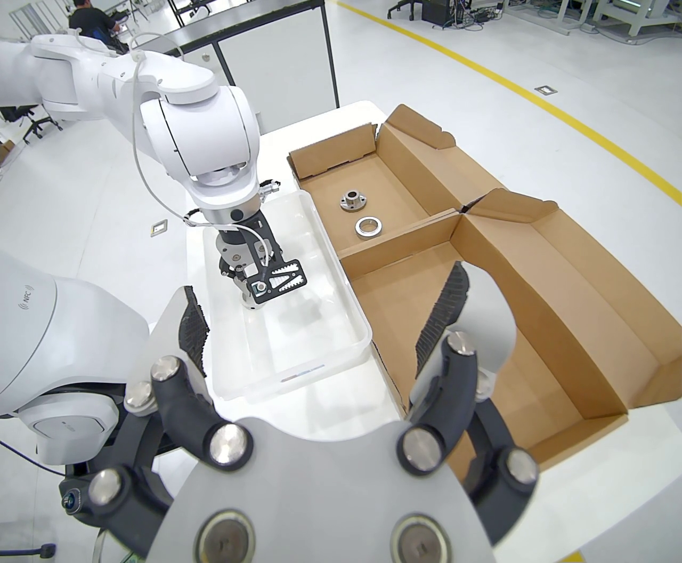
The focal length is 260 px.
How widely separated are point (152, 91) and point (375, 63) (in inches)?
120.15

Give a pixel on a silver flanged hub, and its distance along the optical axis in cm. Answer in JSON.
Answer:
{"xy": [353, 201], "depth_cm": 52.4}

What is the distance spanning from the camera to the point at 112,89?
249mm

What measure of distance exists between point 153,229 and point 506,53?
10.899 ft

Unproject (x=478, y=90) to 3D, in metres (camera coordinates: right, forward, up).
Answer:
(1.183, 1.911, 1.422)

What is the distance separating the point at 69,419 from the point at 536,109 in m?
2.642

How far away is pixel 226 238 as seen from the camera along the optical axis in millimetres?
340

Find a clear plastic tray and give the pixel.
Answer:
[297, 375]

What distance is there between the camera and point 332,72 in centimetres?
94.2

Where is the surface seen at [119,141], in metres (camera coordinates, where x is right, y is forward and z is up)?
(-2.170, 2.573, 1.352)

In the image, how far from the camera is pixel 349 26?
128.57 inches

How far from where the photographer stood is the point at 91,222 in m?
1.883

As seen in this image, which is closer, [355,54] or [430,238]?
[430,238]

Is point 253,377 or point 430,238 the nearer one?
point 253,377

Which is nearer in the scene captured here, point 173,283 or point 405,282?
point 405,282

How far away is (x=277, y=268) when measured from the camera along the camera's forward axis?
30.6 centimetres

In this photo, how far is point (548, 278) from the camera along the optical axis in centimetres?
34.9

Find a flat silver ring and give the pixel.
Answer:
(367,226)

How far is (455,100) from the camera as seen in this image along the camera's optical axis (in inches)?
74.87

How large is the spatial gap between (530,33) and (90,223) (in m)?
4.375
